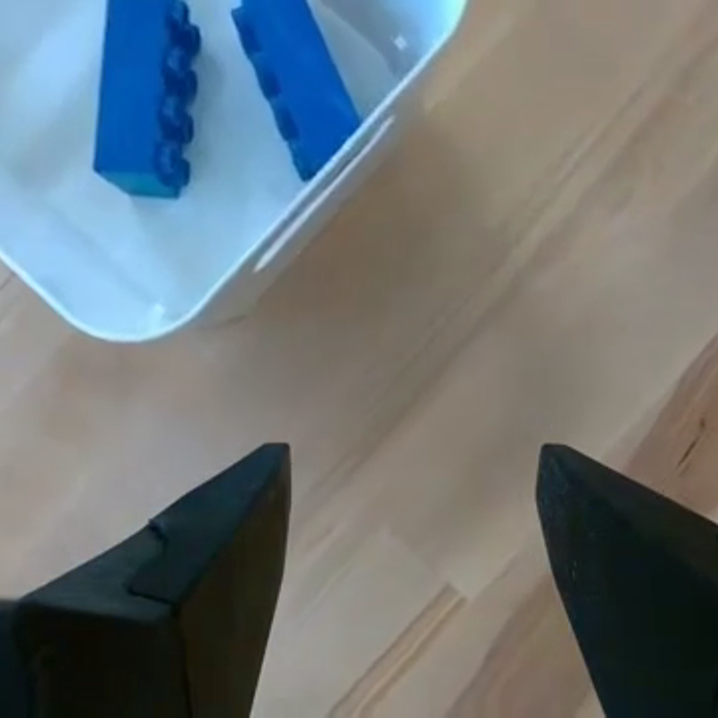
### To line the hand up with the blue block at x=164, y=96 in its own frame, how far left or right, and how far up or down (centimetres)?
7.6 centimetres to the left and 6.6 centimetres up

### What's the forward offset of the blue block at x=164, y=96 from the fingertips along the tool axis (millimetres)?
131 millimetres

